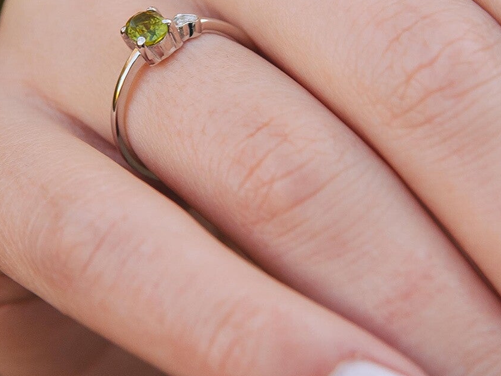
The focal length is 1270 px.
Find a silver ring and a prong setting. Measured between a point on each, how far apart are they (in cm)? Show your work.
Silver ring: pixel (151, 52), depth ≈ 13.8 cm
Prong setting: pixel (157, 33), depth ≈ 13.7 cm
Gap in the image plane ≈ 0.2 cm
Depth gap = 13.8 - 13.7 = 0.1 cm
Straight-line distance = √(gap in the image plane² + depth gap²) = √(0.2² + 0.1²) = 0.2 cm
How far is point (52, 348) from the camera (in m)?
0.171
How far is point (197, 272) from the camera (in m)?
0.123
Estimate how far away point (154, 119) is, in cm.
13.7
